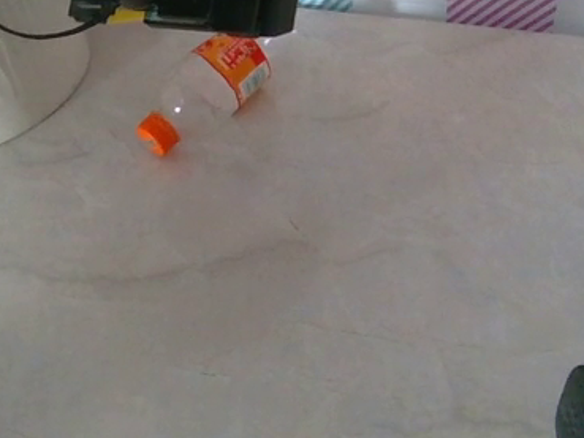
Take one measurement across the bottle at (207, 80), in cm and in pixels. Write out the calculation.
Physical size ≈ 5.6 cm
Edge pixels: (185, 58), (236, 109)
Apparent size = √((236 - 185)² + (109 - 58)²) = 72 px
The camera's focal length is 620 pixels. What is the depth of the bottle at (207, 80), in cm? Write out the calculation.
Distance = focal length · physical size / apparent size = 620 · 5.6 / 72 = 48.2 cm
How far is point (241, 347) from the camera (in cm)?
36.0
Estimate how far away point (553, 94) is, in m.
0.461
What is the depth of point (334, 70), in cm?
52.6
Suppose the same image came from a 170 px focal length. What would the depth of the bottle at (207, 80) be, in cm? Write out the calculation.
Distance = focal length · physical size / apparent size = 170 · 5.6 / 72 = 13.2 cm
